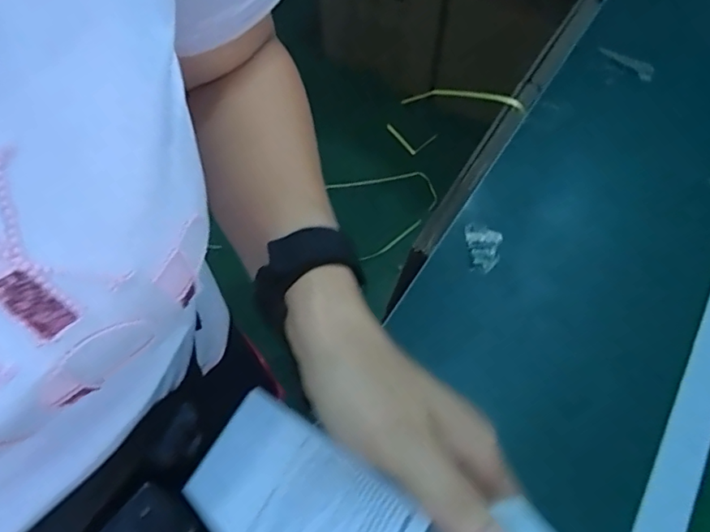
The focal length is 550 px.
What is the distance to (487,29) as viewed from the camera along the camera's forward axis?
58.06 inches

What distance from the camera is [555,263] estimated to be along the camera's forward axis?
0.700 metres

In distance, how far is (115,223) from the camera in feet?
0.569

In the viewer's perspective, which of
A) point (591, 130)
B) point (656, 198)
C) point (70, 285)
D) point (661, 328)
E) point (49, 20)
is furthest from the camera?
point (591, 130)

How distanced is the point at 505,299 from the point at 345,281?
44.3 centimetres

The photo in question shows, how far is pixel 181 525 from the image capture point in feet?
1.175

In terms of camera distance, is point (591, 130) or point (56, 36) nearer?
point (56, 36)

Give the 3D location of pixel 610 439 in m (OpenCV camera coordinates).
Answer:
(0.252, 0.172, 0.538)

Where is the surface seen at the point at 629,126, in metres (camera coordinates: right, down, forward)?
(0.426, -0.217, 0.850)

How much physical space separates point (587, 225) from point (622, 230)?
4.4 cm

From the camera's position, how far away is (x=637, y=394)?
56.2 centimetres

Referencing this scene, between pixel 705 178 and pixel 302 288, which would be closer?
pixel 302 288

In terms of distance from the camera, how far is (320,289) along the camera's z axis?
0.255 metres

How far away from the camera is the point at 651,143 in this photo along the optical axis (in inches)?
32.54

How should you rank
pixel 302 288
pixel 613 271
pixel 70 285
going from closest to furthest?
pixel 70 285 < pixel 302 288 < pixel 613 271

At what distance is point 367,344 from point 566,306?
0.484 meters

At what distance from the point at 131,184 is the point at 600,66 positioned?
2.966ft

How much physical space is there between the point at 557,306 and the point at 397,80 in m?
1.229

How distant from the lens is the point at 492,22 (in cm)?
145.2

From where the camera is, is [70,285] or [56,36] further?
[70,285]

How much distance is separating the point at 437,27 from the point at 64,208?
1.606m

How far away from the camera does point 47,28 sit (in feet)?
0.484

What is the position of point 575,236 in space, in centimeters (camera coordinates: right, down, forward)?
(29.4, -3.9, 72.8)
